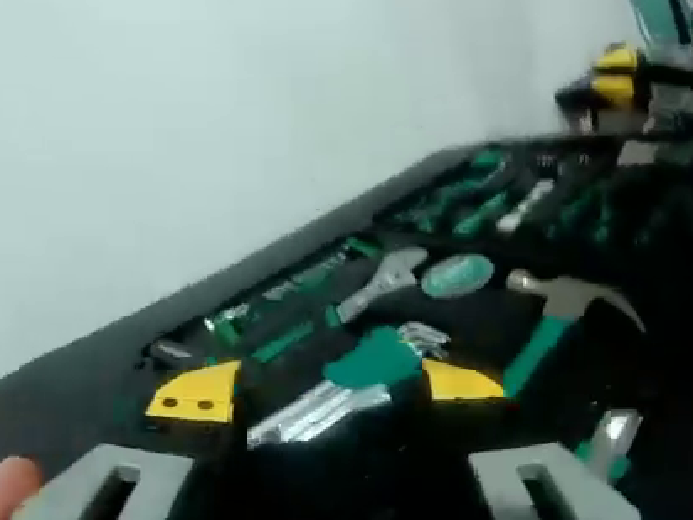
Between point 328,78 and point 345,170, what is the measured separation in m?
0.192

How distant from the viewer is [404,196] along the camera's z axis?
0.520m

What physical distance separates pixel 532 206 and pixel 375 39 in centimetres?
58.1

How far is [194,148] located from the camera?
0.549 meters

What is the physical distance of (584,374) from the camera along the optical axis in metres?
0.128

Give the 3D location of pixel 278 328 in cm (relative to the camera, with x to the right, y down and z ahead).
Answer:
(-5.2, 5.4, 27.1)

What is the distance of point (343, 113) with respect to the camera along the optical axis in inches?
26.68

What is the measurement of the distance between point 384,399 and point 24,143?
0.641 metres

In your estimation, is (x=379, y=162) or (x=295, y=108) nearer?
(x=295, y=108)

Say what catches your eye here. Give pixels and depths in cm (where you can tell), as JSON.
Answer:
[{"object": "open toolbox", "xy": [79, 369]}, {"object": "green handle", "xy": [375, 360], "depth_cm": 20.1}, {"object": "adjustable wrench", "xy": [384, 281], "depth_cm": 28.3}, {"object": "round green tape measure", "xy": [456, 275], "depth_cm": 25.0}, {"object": "hammer", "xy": [564, 307], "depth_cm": 17.4}]

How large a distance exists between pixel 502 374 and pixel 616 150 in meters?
0.353

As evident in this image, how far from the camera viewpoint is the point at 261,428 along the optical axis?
17.7 cm

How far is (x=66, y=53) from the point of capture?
0.385 meters

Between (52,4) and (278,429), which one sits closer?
(278,429)

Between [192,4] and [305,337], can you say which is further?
[192,4]

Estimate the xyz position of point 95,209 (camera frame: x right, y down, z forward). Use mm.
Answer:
(-416, -70, 482)

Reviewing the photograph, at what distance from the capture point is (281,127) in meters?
0.620

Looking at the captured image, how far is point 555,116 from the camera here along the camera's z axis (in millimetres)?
1087
